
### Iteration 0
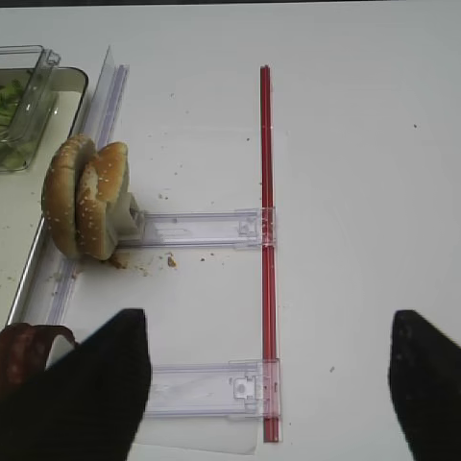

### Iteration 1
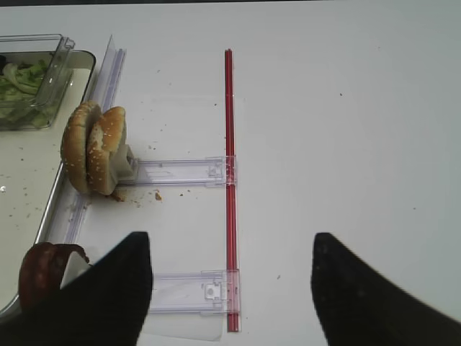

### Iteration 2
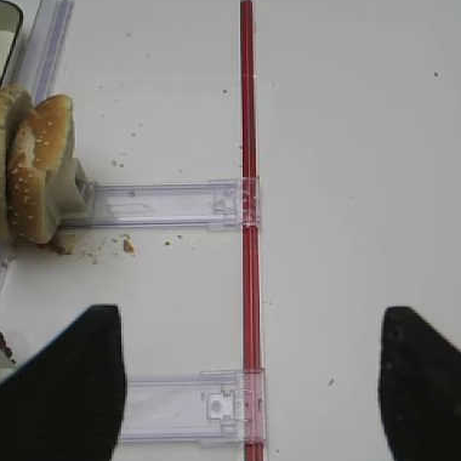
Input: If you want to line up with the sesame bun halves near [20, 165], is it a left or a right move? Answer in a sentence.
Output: The lateral correction needed for the sesame bun halves near [20, 165] is to the left.
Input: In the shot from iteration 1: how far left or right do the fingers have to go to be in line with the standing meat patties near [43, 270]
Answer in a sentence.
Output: To be in line with the standing meat patties near [43, 270], the fingertips should slide 0.146 m to the left.
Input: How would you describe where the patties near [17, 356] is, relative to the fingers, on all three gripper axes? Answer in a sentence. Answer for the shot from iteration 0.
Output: The arm brings its fingertips to the patties near [17, 356] by translating the gripper 0.147 m to the left, 0.104 m down and 0.129 m forward.
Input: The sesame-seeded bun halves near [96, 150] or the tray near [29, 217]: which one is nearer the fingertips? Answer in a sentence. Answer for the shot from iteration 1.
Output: Measured against the sesame-seeded bun halves near [96, 150] and the tray near [29, 217], the gripper tips sit closer to the sesame-seeded bun halves.
